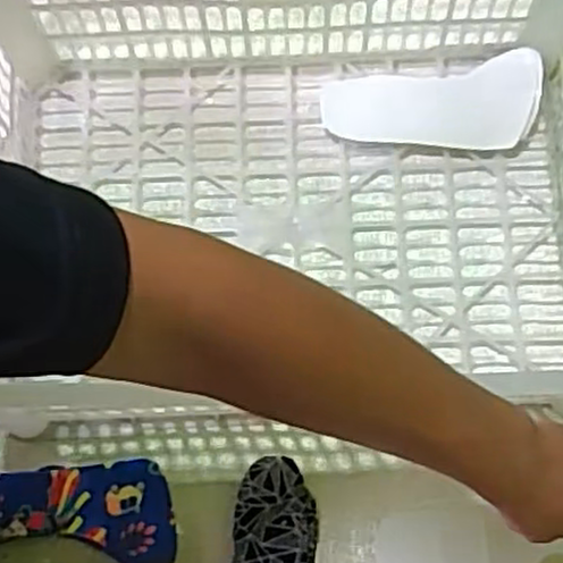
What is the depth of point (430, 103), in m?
0.655
